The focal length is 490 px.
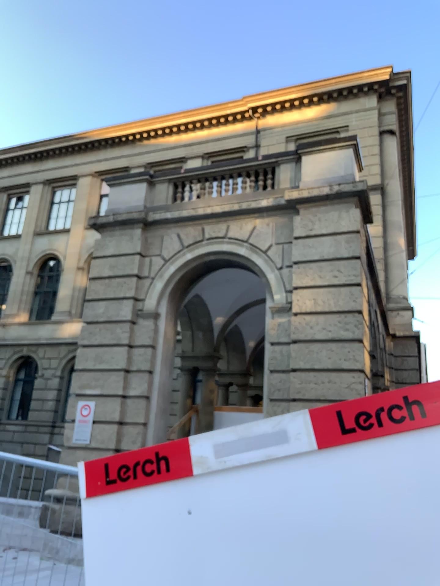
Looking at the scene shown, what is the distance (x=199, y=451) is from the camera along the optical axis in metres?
1.96

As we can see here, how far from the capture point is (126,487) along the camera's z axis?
1999 mm

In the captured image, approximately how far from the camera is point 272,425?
1.89 meters

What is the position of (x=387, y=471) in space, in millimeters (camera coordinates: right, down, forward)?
(587, 646, 1722)

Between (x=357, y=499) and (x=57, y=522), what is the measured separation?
1501mm

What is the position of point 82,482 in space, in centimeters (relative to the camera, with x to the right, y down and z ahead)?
(-57, 82, 207)

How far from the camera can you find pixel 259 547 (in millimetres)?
1790

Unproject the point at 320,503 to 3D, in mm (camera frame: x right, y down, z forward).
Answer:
(365, 778, 1767)

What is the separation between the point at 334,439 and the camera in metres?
1.81

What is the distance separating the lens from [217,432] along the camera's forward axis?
1.97 metres

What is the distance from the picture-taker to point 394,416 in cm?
176

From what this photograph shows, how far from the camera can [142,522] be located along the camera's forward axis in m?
1.96

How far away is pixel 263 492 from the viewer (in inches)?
72.8

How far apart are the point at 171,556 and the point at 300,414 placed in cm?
73
